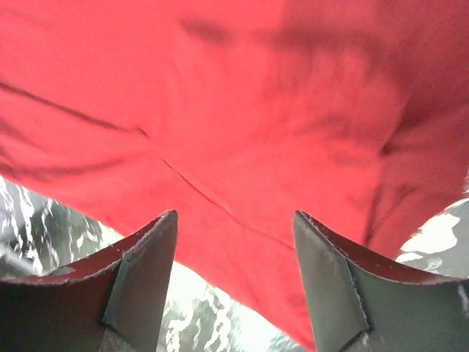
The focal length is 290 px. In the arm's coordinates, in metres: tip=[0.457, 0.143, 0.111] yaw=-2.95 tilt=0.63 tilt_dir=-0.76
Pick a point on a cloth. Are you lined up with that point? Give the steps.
Cloth: at (237, 114)
Spot straight below the gripper: (282, 162)
Error right in the image ≈ -0.040 m
Error up in the image ≈ 0.037 m
Image right, in the arm's axes = (cos(yaw), sin(yaw)) = (cos(-2.95), sin(-2.95)) = (-0.982, -0.190)
Image up, in the arm's axes = (-sin(yaw), cos(yaw)) = (0.190, -0.982)
Move = error right * image right + error up * image up = -0.040 * (-0.982, -0.190) + 0.037 * (0.190, -0.982) = (0.046, -0.029) m
Goal = tip + move = (0.457, 0.143) + (0.046, -0.029) = (0.503, 0.114) m
Distance to move = sqrt(0.046^2 + (-0.029)^2) = 0.054 m
Lined up (within 0.02 m)? 0.054 >= 0.02, so no
